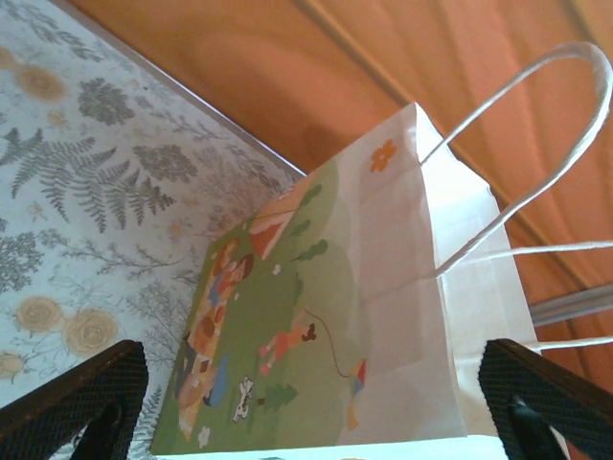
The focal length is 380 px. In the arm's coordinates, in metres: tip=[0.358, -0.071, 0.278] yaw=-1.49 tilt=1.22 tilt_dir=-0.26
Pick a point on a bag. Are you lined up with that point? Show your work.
Bag: at (351, 304)
Where the gripper would land if it went straight down: (52, 443)
Offset right in the picture ≈ 0.085 m
Offset up in the picture ≈ 0.061 m
Picture right, in the arm's axes = (cos(yaw), sin(yaw)) = (cos(-1.49), sin(-1.49)) = (0.081, -0.997)
Picture up, in the arm's axes = (-sin(yaw), cos(yaw)) = (0.997, 0.081)
Move = offset right × picture right + offset up × picture up = 0.085 × (0.081, -0.997) + 0.061 × (0.997, 0.081) = (0.068, -0.080) m
Goal = tip + move = (0.358, -0.071) + (0.068, -0.080) = (0.426, -0.151) m
Length of the move = √(0.068² + (-0.080)²) = 0.105 m
Lined up (within 0.02 m)? 0.105 ≥ 0.02, so no
